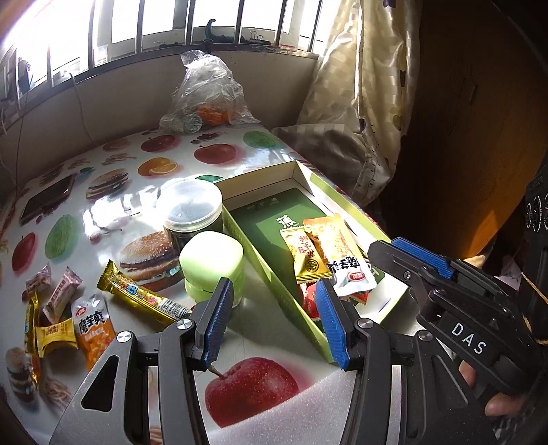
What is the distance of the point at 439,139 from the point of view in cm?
54.5

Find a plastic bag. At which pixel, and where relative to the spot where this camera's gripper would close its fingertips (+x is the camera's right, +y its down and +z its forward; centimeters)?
(205, 96), offset (-14.7, -33.0, 24.9)

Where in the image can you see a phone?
[47, 200]

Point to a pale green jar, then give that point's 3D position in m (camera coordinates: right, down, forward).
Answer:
(212, 263), at (-0.045, 0.025, 0.153)

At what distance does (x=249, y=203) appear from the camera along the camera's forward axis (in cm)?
29.0

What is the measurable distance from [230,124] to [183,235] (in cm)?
39.2

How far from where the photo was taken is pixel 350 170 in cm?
60.2

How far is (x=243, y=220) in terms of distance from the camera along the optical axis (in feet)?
0.875

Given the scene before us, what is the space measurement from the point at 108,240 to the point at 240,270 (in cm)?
20.0

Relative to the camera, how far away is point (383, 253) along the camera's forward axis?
12.9 centimetres

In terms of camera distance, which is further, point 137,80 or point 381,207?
point 381,207

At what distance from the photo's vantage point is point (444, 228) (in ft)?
2.140

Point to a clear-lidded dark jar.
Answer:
(192, 212)

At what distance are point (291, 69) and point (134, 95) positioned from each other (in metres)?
0.499

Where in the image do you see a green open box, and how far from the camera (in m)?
(271, 276), 0.189 m

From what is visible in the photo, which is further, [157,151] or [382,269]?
[157,151]

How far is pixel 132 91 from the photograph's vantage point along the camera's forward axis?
373mm

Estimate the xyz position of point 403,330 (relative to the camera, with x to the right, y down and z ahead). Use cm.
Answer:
(15.1, 11.6, 18.8)

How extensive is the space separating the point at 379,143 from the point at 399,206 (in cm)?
39.3

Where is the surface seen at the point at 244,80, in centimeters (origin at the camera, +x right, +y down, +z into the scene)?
(-8.5, -45.5, 52.2)

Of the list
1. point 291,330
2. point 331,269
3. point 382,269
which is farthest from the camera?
point 331,269

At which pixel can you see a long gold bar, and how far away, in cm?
(144, 294), 16.5 cm

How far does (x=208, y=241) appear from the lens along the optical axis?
0.550ft
